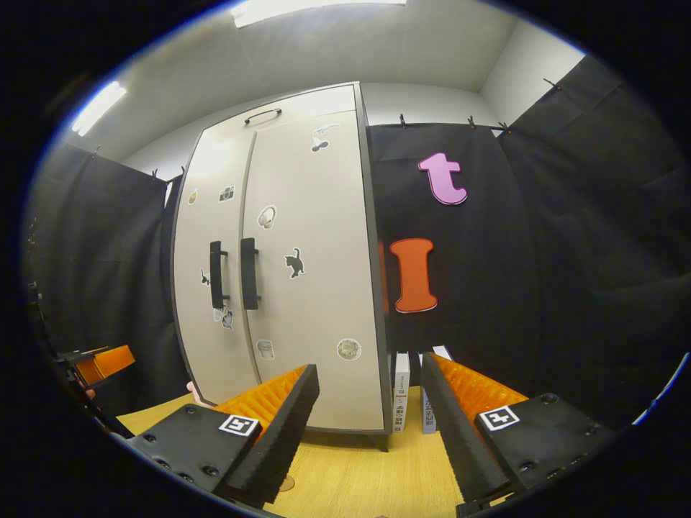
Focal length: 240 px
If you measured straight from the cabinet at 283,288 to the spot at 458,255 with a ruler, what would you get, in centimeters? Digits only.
67.0

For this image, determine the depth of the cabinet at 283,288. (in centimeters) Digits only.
44.1

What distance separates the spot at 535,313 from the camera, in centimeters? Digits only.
70.5

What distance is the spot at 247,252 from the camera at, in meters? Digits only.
0.443

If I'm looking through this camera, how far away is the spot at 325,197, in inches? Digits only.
17.4

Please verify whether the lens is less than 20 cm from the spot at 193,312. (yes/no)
No

